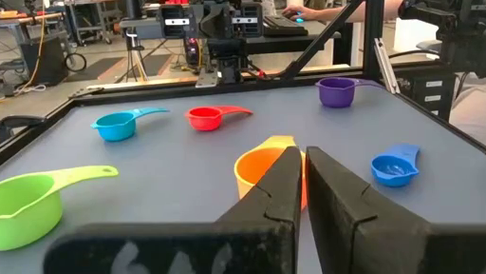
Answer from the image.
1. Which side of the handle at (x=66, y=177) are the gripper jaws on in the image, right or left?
right
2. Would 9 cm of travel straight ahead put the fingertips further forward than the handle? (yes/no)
no
